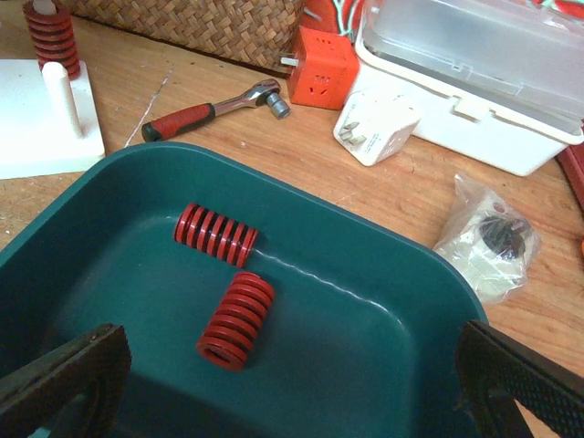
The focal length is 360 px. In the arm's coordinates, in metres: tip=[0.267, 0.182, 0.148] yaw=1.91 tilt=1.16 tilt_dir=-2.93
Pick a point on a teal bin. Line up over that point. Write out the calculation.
Teal bin: pixel (351, 359)
Spot straight below the gripper: (228, 420)
Error right in the image ≈ 0.078 m
Error up in the image ≈ 0.039 m
Image right, in the arm's axes = (cos(yaw), sin(yaw)) = (cos(1.91), sin(1.91)) = (-0.333, 0.943)
Image up, in the arm's axes = (-sin(yaw), cos(yaw)) = (-0.943, -0.333)
Move = error right · image right + error up · image up = 0.078 · (-0.333, 0.943) + 0.039 · (-0.943, -0.333) = (-0.063, 0.061) m
New position = tip + move = (0.267, 0.182) + (-0.063, 0.061) = (0.204, 0.243) m
Distance to move = √((-0.063)² + 0.061²) = 0.088 m
Already lined up (within 0.02 m)? 0.088 ≥ 0.02, so no
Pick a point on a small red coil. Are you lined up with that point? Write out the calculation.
Small red coil: pixel (225, 342)
Spot straight below the gripper: (228, 420)
Error right in the image ≈ -0.008 m
Error up in the image ≈ 0.034 m
Image right, in the arm's axes = (cos(yaw), sin(yaw)) = (cos(1.91), sin(1.91)) = (-0.333, 0.943)
Image up, in the arm's axes = (-sin(yaw), cos(yaw)) = (-0.943, -0.333)
Move = error right · image right + error up · image up = -0.008 · (-0.333, 0.943) + 0.034 · (-0.943, -0.333) = (-0.029, -0.019) m
New position = tip + move = (0.267, 0.182) + (-0.029, -0.019) = (0.238, 0.163) m
Distance to move = √((-0.029)² + (-0.019)²) = 0.035 m
Lined up (within 0.02 m)? 0.035 ≥ 0.02, so no
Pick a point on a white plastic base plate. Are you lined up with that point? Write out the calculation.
White plastic base plate: pixel (35, 145)
Spot straight below the gripper: (228, 420)
Error right in the image ≈ -0.160 m
Error up in the image ≈ 0.163 m
Image right, in the arm's axes = (cos(yaw), sin(yaw)) = (cos(1.91), sin(1.91)) = (-0.333, 0.943)
Image up, in the arm's axes = (-sin(yaw), cos(yaw)) = (-0.943, -0.333)
Move = error right · image right + error up · image up = -0.160 · (-0.333, 0.943) + 0.163 · (-0.943, -0.333) = (-0.100, -0.205) m
New position = tip + move = (0.267, 0.182) + (-0.100, -0.205) = (0.167, -0.023) m
Distance to move = √((-0.100)² + (-0.205)²) = 0.228 m
Lined up (within 0.02 m)? 0.228 ≥ 0.02, so no
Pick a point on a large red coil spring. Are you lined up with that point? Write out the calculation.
Large red coil spring: pixel (51, 31)
Spot straight below the gripper: (228, 420)
Error right in the image ≈ -0.168 m
Error up in the image ≈ 0.237 m
Image right, in the arm's axes = (cos(yaw), sin(yaw)) = (cos(1.91), sin(1.91)) = (-0.333, 0.943)
Image up, in the arm's axes = (-sin(yaw), cos(yaw)) = (-0.943, -0.333)
Move = error right · image right + error up · image up = -0.168 · (-0.333, 0.943) + 0.237 · (-0.943, -0.333) = (-0.168, -0.237) m
New position = tip + move = (0.267, 0.182) + (-0.168, -0.237) = (0.099, -0.055) m
Distance to move = √((-0.168)² + (-0.237)²) = 0.291 m
Lined up (within 0.02 m)? 0.291 ≥ 0.02, so no
